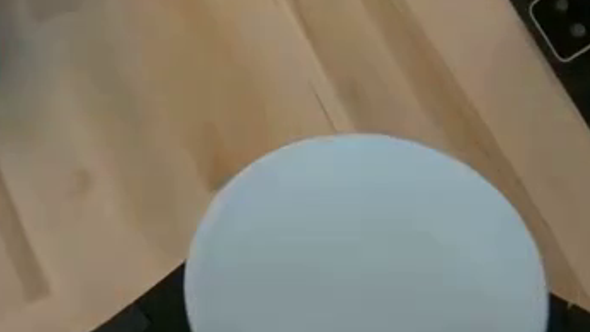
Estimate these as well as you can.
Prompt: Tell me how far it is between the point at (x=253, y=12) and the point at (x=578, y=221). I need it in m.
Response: 0.231 m

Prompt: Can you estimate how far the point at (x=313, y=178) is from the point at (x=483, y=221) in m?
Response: 0.021 m

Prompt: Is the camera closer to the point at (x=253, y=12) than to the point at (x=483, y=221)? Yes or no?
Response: No

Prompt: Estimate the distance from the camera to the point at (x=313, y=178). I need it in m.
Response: 0.070 m

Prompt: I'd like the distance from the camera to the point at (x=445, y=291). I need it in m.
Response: 0.063 m

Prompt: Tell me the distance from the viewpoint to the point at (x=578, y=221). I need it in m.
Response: 0.335 m

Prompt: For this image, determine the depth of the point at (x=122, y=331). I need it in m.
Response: 0.066 m

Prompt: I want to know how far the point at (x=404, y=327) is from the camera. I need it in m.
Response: 0.061 m

